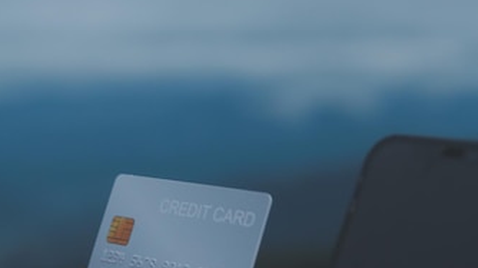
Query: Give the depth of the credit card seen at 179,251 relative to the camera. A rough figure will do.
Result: approx. 0.59m
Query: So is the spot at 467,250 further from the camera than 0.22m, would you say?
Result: yes
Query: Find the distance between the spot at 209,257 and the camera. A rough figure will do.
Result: approx. 0.58m
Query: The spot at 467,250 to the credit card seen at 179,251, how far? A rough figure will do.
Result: approx. 0.15m
